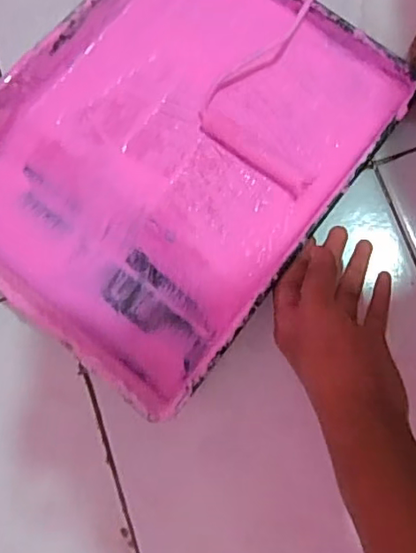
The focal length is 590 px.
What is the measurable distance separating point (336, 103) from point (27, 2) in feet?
1.088

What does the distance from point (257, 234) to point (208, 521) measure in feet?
0.774

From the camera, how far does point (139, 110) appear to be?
0.512 metres

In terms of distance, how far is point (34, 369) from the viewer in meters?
0.550

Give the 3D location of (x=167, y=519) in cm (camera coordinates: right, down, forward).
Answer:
(-3.0, 19.1, 51.1)

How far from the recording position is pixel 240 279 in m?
0.501

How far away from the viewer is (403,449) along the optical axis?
32.7 cm

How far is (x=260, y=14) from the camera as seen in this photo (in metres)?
0.507

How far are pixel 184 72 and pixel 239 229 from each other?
0.500 feet

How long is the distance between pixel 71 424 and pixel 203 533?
138 millimetres

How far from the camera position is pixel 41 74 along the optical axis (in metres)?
0.498

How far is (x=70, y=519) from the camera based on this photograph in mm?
509

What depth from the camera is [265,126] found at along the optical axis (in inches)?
19.56

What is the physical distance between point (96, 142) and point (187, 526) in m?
0.327

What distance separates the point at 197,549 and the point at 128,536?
5.6 centimetres

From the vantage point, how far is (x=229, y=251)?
1.641 feet

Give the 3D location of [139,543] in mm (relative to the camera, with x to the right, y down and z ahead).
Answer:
(-51, 207, 507)

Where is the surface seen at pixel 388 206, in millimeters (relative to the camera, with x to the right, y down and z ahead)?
(163, -64, 515)
